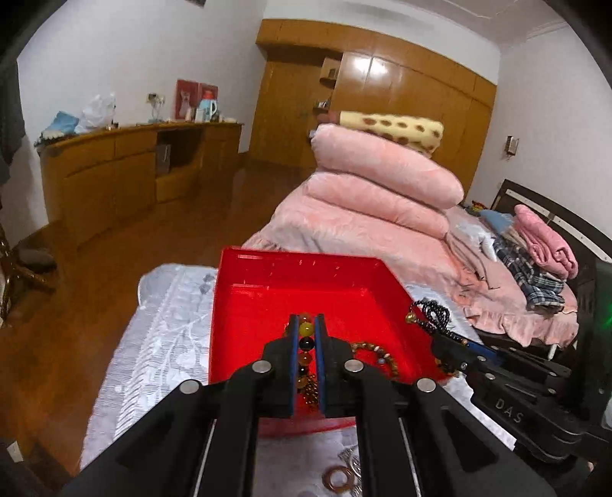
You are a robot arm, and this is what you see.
(1) Give me the range from the camera to the point at (303, 187).
A) 38.3 inches B) 21.5 inches
Solution: A
(2) Depth estimate for the point at (236, 198), please.
A) 159.6 inches B) 331.7 inches C) 36.9 inches D) 76.8 inches
Solution: D
(3) Is the point at (504, 289) further back in the scene than the point at (261, 337)?
A) Yes B) No
Solution: A
(4) Give me the depth of the point at (289, 149).
A) 231.6 inches B) 48.2 inches C) 137.2 inches D) 81.3 inches
Solution: C
(5) Which one is deeper in the image, the point at (157, 313) or the point at (285, 222)?
A) the point at (157, 313) B) the point at (285, 222)
Solution: B
